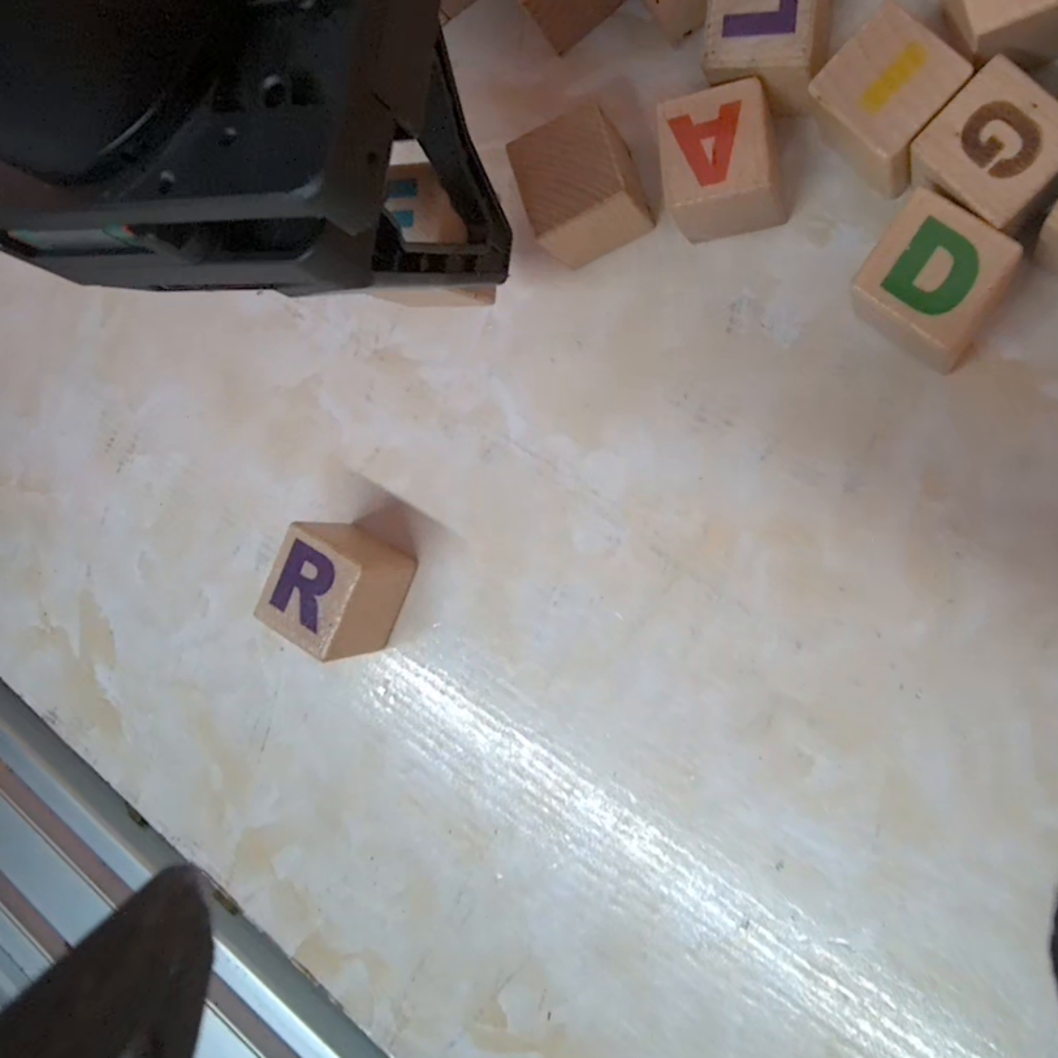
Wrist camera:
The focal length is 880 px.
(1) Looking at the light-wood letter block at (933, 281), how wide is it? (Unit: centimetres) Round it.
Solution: 3 centimetres
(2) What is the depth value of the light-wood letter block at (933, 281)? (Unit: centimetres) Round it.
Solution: 21 centimetres
